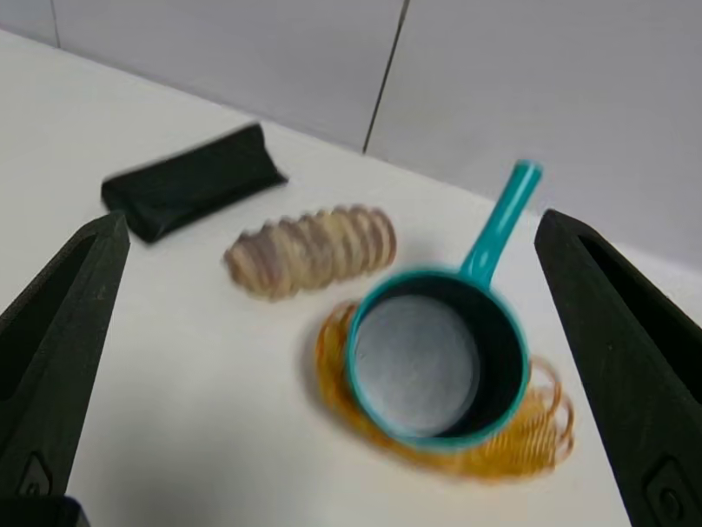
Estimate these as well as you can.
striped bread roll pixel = [311, 249]
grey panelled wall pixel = [572, 67]
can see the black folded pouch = Y
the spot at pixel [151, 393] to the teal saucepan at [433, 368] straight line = 0.202 meters
